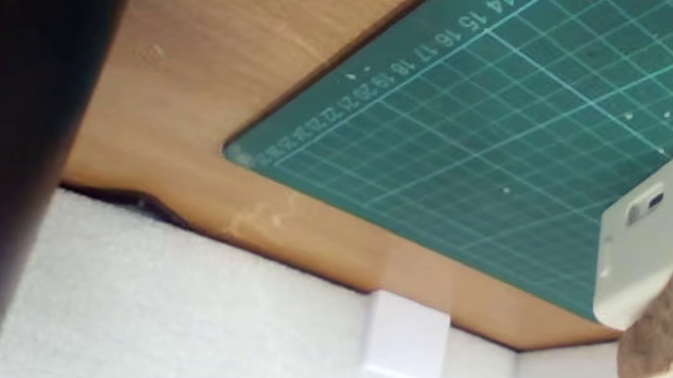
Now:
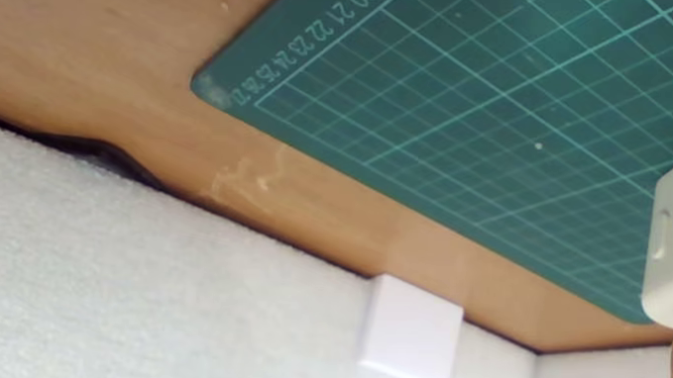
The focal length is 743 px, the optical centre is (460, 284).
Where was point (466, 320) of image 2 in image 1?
[453, 325]
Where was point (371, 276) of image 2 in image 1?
[368, 292]
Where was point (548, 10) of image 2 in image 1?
[507, 101]
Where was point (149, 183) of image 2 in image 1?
[177, 224]
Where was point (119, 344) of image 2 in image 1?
[160, 362]
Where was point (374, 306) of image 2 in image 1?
[372, 317]
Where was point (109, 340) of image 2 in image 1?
[152, 359]
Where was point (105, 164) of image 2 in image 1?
[140, 211]
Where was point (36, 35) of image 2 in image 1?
[93, 115]
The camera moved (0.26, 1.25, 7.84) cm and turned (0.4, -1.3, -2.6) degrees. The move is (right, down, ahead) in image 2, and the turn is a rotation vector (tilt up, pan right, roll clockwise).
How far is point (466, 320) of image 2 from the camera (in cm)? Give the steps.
In image 1: (453, 325)
Lens distortion: small
Corrected for the turn = (453, 325) rotated by (-0.4, 1.3, 2.6) degrees = (468, 330)
Disparity in y = 330 - 320 = 10 px
Pixels from centre = 330 - 284 = 46 px
Depth = (focal length * move down - pixels from centre * move ahead) / disparity = (743 * 1.25 - 46 * 7.84) / 10 = (928.75 - 360.64) / 10 = 568.11 / 10 = 56.8 cm
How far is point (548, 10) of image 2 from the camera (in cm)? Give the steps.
In image 1: (507, 101)
Lens distortion: small
Corrected for the turn = (507, 101) rotated by (-0.4, 1.3, 2.6) degrees = (532, 109)
Disparity in y = 109 - 10 = 99 px
Pixels from centre = 109 - 284 = -175 px
Depth = (focal length * move down - pixels from centre * move ahead) / disparity = (743 * 1.25 - (-175) * 7.84) / 99 = (928.75 - (-1372)) / 99 = 2300.75 / 99 = 23.2 cm
